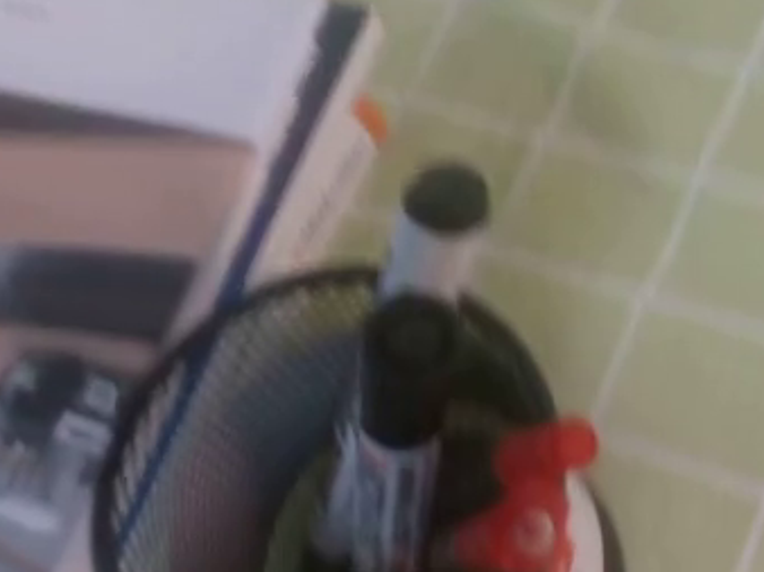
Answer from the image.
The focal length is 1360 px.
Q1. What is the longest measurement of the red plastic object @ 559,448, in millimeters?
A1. 18

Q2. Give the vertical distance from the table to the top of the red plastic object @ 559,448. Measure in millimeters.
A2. 122

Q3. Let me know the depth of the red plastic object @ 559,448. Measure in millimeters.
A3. 220

